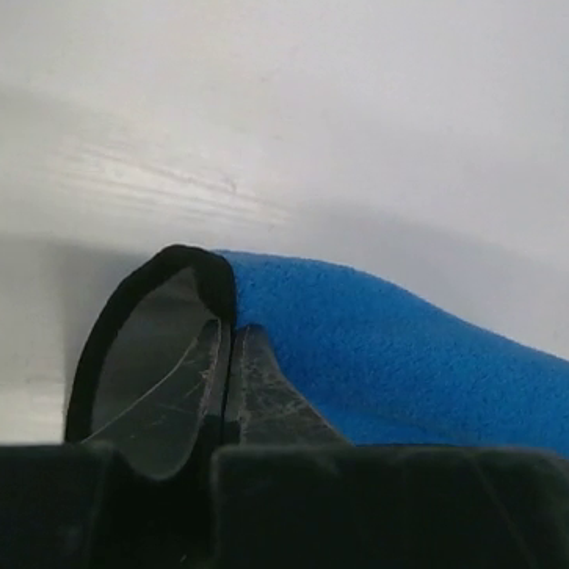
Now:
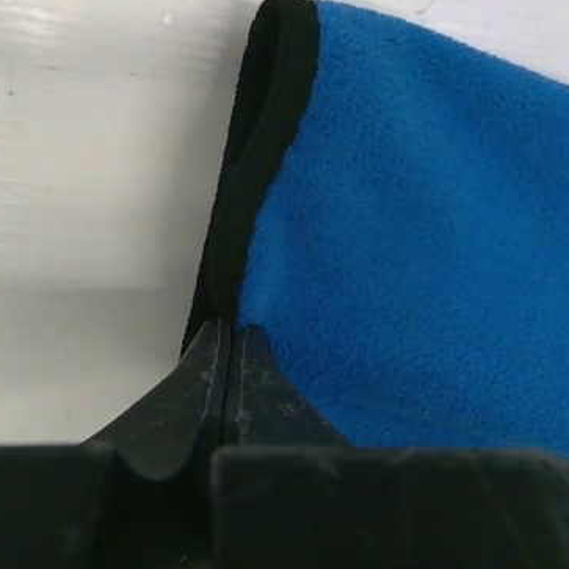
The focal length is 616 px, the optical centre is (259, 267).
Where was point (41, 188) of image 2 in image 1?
[39, 130]
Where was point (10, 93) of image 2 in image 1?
[30, 69]
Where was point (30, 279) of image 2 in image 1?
[22, 187]
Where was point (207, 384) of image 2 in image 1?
on the gripper
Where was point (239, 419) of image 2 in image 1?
on the gripper
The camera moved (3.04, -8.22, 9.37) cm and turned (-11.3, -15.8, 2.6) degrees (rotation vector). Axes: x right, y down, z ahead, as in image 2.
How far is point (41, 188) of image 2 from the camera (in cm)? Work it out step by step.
Match in image 1: (39, 130)
Lens distortion: small
With the camera's turn undone = (39, 130) rotated by (11.3, 15.8, -2.6) degrees = (202, 14)
Parallax in y = 14 − 188 = -174 px
Pixels from centre = 14 − 267 = -253 px
Depth = (focal length × move down − pixels from centre × move ahead) ÷ parallax = (616 × (-8.22) − (-253) × 9.37) ÷ (-174) = (-5063.52 − (-2370.61)) ÷ (-174) = -2692.91 ÷ (-174) = 15.5 cm
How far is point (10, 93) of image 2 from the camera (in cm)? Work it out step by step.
Match in image 1: (30, 69)
Lens distortion: small
With the camera's turn undone = (30, 69) rotated by (11.3, 15.8, -2.6) degrees = (187, -51)
Parallax in x = 187 − 10 = 177 px
Pixels from centre = 187 − 259 = -72 px
Depth = (focal length × move right − pixels from centre × move ahead) ÷ parallax = (616 × 3.04 − (-72) × 9.37) ÷ 177 = (1872.64 − (-674.64)) ÷ 177 = 2547.28 ÷ 177 = 14.4 cm
